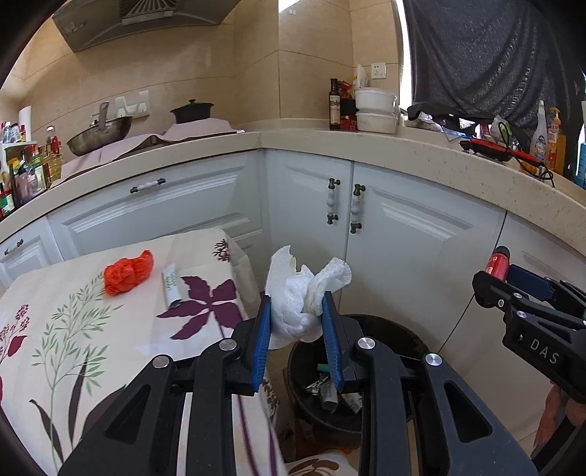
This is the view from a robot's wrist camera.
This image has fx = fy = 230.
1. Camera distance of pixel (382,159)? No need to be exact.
38 centimeters
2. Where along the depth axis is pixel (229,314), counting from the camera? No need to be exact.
24 centimeters
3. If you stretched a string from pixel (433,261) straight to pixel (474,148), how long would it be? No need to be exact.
41 centimeters
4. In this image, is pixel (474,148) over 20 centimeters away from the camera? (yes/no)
yes
